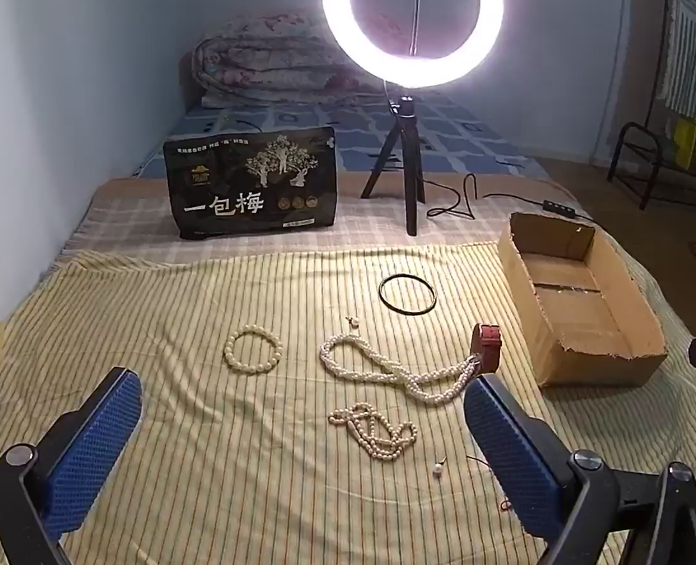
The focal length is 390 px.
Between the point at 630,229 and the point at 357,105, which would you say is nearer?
the point at 357,105

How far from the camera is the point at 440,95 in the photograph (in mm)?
1521

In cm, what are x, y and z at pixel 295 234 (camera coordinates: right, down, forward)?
(-7.5, -6.9, 56.1)

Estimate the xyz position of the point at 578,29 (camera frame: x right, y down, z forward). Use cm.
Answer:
(129.2, -130.2, 150.2)

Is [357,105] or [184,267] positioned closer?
[184,267]

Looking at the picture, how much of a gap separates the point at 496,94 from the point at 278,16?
47.88 inches

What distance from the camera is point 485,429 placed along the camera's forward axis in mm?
97

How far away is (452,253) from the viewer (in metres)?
0.55

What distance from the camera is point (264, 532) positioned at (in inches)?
9.87

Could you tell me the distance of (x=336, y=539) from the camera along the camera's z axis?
25.1 centimetres

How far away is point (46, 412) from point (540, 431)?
0.41 m

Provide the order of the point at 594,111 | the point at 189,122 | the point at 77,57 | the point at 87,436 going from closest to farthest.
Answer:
the point at 87,436, the point at 77,57, the point at 189,122, the point at 594,111

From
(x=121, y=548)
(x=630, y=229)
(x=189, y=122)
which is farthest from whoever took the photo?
(x=630, y=229)

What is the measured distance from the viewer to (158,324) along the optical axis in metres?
0.40

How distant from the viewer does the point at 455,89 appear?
1.72 m

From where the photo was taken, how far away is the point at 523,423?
84mm

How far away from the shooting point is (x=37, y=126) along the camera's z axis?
0.40 meters

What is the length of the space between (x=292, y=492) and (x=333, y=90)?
1.22 meters

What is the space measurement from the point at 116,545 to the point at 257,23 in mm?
1319

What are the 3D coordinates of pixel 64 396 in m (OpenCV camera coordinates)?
(-0.279, 0.121, 0.306)

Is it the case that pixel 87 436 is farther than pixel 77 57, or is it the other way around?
pixel 77 57

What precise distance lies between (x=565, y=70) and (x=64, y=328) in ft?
7.66

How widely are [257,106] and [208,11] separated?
567 millimetres
